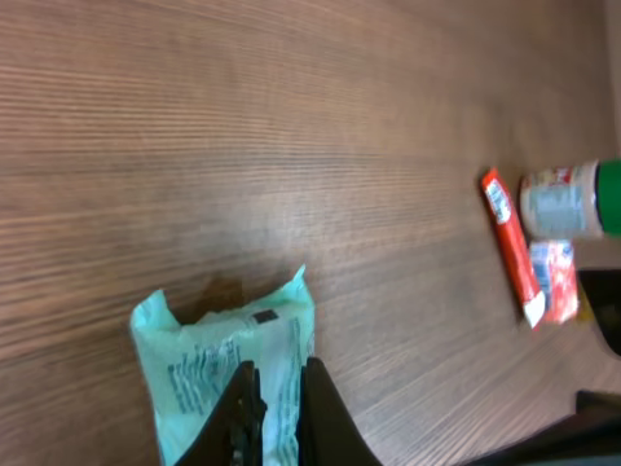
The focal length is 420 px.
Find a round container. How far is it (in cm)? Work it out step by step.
Location: (584, 201)
Endpoints: (580, 166), (588, 237)
Span in pixels = sqrt((588 - 580)**2 + (237 - 166)**2) = 71 px
Real span ~ 6.1 cm
Depth = focal length * real span / span in pixels = 420 * 6.1 / 71 = 36.1 cm
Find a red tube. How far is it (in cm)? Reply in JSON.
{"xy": [497, 194], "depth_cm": 32.8}
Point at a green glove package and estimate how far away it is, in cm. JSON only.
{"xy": [193, 355], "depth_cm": 12.6}
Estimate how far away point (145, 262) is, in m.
0.15
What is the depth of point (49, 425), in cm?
12.9
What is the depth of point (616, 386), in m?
0.55
